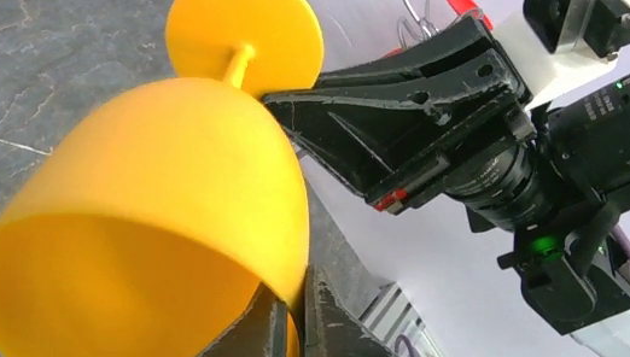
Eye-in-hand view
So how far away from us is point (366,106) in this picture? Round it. About 26 cm
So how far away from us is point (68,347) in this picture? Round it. About 15 cm
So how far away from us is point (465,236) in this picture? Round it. About 77 cm
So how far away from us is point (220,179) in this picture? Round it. About 12 cm
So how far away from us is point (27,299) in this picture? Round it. About 14 cm
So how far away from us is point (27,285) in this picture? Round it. About 14 cm
